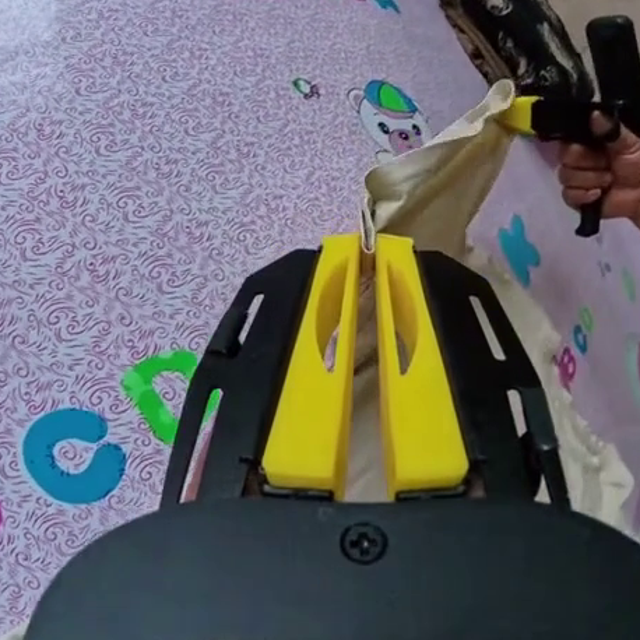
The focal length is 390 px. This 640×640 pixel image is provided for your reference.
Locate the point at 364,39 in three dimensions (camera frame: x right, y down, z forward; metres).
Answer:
(0.042, -0.313, 0.369)

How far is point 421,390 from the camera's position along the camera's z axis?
7.8 centimetres

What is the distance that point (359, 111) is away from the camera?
33.6 cm

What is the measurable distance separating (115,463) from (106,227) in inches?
4.86

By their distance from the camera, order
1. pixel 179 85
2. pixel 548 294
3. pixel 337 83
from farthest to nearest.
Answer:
pixel 548 294 → pixel 337 83 → pixel 179 85

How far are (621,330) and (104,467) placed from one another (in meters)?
0.836

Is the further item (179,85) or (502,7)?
(502,7)

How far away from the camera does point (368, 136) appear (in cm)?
33.4

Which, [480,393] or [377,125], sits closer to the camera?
[480,393]

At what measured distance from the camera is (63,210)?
0.616 feet

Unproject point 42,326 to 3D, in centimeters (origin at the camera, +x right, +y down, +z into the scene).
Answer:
(-14.0, 0.9, 17.5)

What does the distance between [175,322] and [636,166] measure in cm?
36.9

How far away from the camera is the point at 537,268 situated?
472 mm

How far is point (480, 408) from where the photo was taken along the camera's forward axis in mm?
74

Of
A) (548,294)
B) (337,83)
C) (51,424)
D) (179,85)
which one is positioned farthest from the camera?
(548,294)

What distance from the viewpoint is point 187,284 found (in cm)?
22.2

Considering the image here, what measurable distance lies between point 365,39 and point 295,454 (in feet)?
1.493

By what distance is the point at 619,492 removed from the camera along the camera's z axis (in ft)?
1.408

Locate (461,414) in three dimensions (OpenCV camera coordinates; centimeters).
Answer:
(2.7, 1.9, 7.4)

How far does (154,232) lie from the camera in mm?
216

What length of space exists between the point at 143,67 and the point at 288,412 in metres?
0.264

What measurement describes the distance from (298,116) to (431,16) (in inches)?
16.61

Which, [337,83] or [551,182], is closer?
[337,83]
